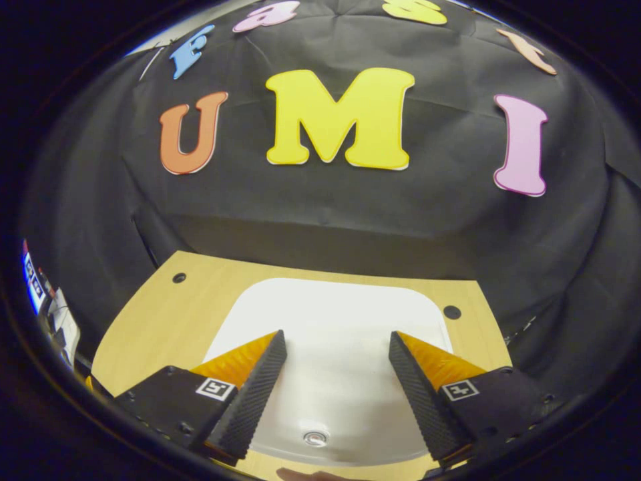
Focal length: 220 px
Compare the depth of the spot at pixel 294,216 and the spot at pixel 296,145; which is closer to the camera?
Answer: the spot at pixel 296,145
Guess how far the spot at pixel 366,198 is from the lens.
Answer: 18.9 in
The spot at pixel 346,219 and the spot at pixel 439,125: which one is nearer to the camera?
Answer: the spot at pixel 439,125
